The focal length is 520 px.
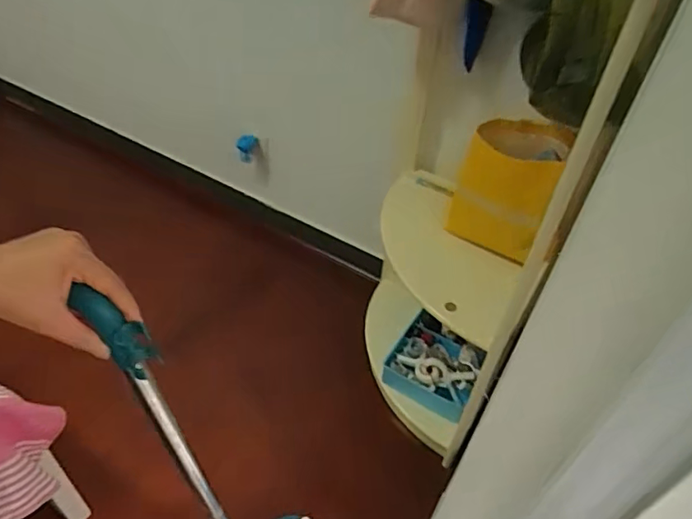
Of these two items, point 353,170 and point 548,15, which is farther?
point 353,170

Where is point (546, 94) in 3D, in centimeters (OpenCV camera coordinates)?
(34.3, -28.3, 89.4)

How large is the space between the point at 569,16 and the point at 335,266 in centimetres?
99.9

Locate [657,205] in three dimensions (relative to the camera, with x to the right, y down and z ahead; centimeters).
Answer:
(36.1, -6.2, 60.5)

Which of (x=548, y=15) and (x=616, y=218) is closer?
(x=616, y=218)

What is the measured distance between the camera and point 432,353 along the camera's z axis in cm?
129.5

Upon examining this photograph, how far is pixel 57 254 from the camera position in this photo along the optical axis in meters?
0.38

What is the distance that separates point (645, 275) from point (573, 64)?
0.39 metres

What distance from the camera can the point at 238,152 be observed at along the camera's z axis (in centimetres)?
160.5

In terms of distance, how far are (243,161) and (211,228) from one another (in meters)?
0.40

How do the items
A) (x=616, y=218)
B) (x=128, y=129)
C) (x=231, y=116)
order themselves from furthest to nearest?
(x=128, y=129)
(x=231, y=116)
(x=616, y=218)

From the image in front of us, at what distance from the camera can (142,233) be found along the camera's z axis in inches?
83.59

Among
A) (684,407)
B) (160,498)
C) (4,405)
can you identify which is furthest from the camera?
(160,498)

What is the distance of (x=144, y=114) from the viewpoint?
1.70 metres

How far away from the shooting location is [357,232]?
211.8cm

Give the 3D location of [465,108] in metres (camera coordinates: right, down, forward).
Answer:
(0.325, -0.413, 1.426)

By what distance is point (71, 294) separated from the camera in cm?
38.4

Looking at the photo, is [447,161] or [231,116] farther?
[447,161]

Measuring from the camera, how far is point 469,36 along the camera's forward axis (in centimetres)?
110.7

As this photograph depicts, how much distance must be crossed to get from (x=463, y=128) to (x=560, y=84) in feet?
2.09

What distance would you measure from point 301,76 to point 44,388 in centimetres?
96.9

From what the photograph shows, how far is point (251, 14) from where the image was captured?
1.01m

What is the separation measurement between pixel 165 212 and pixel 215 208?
0.881ft
